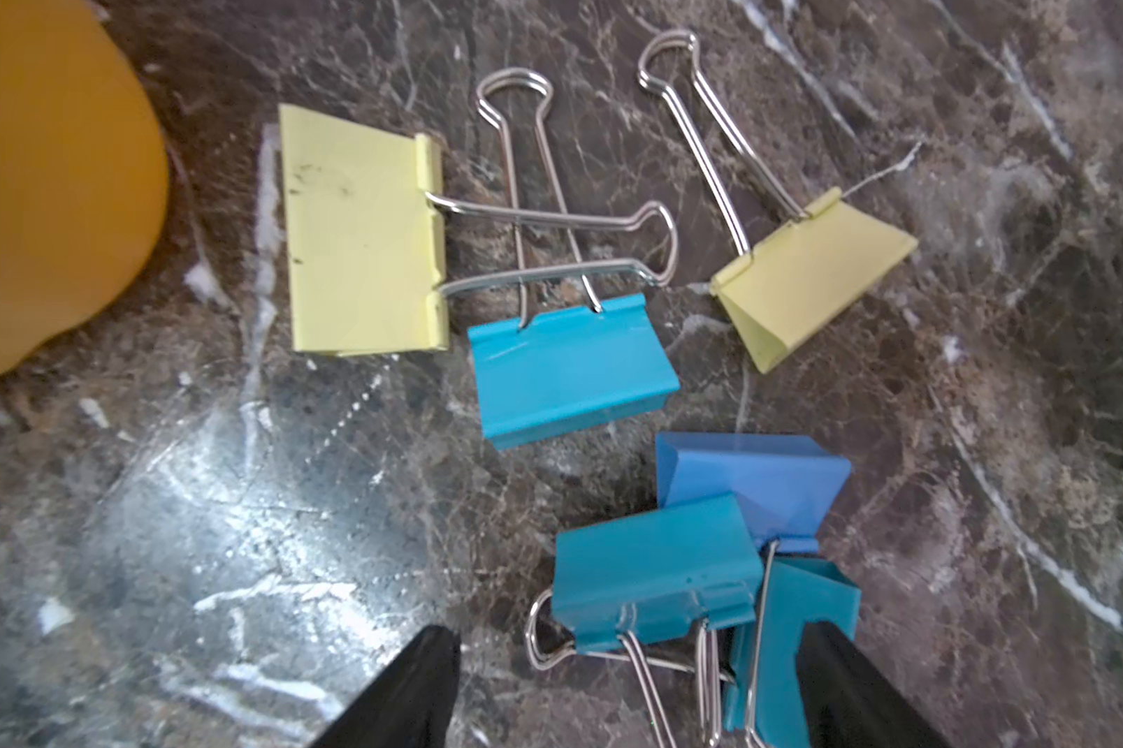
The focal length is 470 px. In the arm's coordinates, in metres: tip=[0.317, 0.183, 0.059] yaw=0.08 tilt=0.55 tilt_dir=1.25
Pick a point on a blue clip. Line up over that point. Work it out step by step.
Blue clip: at (648, 571)
Going straight down, the gripper lands at: (608, 614)
Gap right in the image ≈ 0.010 m
Gap up in the image ≈ 0.009 m
Image right, in the arm's axes = (cos(yaw), sin(yaw)) = (cos(0.08), sin(0.08)) = (0.997, 0.080)
Image up, in the arm's axes = (-sin(yaw), cos(yaw)) = (-0.080, 0.997)
Move = gap right × image right + gap up × image up = 0.010 × (0.997, 0.080) + 0.009 × (-0.080, 0.997) = (0.009, 0.010) m
New position = tip + move = (0.317, 0.183) + (0.009, 0.010) = (0.326, 0.193) m
Distance to move = √(0.009² + 0.010²) = 0.013 m
Lined up already (within 0.02 m)? 0.013 < 0.02, so yes
